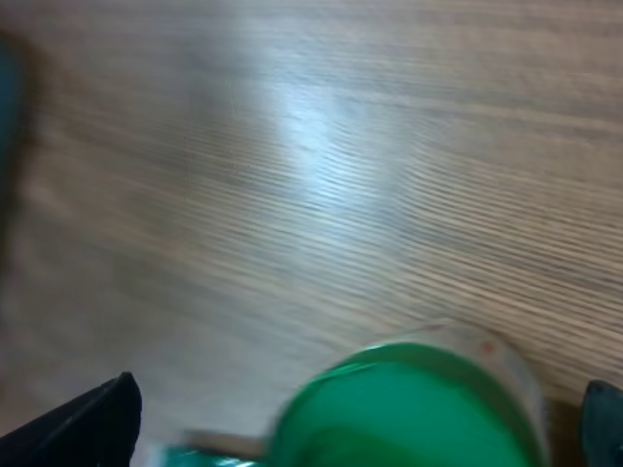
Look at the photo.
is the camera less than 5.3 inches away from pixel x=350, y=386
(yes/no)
Yes
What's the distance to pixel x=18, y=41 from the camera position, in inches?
12.2 inches
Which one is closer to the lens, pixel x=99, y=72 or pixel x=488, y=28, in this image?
Pixel x=488, y=28
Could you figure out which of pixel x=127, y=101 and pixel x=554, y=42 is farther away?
Pixel x=127, y=101
